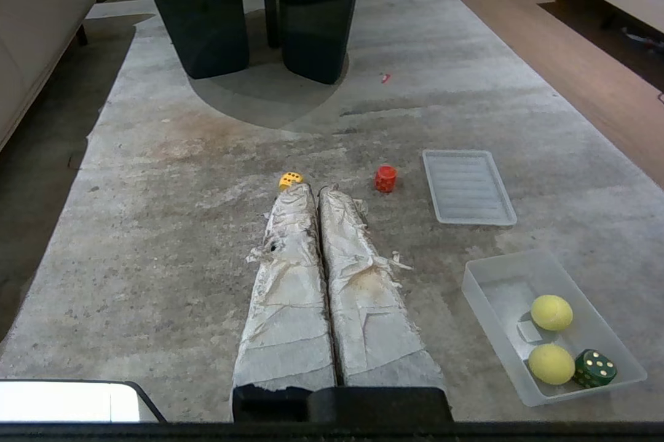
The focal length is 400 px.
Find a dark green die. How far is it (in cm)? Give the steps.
Location: (595, 368)
Edge pixels: (595, 350), (595, 387)
Size in the image = 387 − 350 = 37 px
Real size ≈ 5.9 cm
Distance from the camera = focal length × real size / size in the image = 400 × 5.9 / 37 = 63.8 cm
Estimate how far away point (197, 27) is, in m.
1.309
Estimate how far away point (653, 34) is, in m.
1.460
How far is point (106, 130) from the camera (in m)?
1.278
